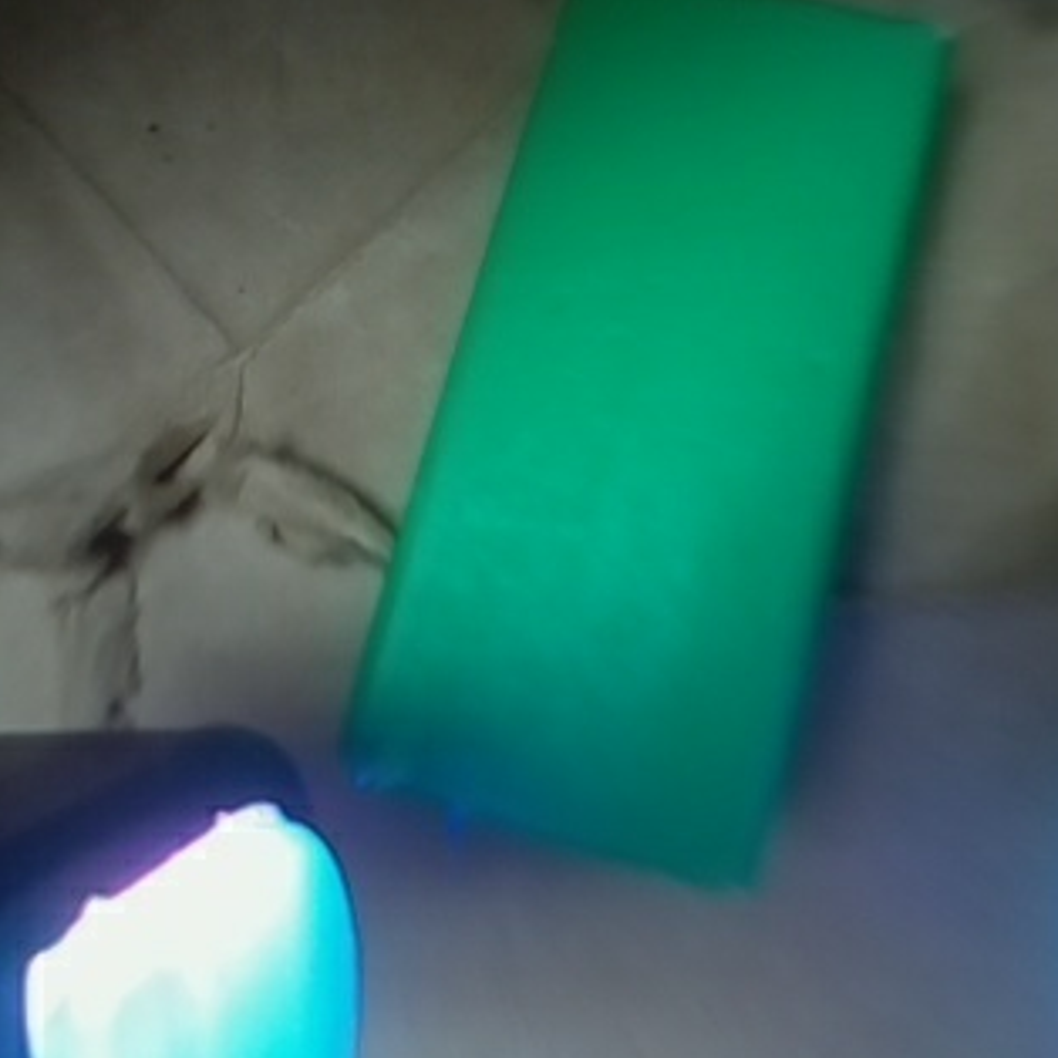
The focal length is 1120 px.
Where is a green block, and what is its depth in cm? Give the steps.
Position in the image: (614, 567)
Edge pixels: (454, 365), (853, 464)
Span in pixels = sqrt((853 - 454)^2 + (464 - 365)^2) = 411 px
Real span ≈ 2.8 cm
Distance from the camera = focal length * real span / span in pixels = 1120 * 2.8 / 411 = 7.6 cm
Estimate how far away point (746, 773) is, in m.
0.07
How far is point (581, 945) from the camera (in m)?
0.08
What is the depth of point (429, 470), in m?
0.08
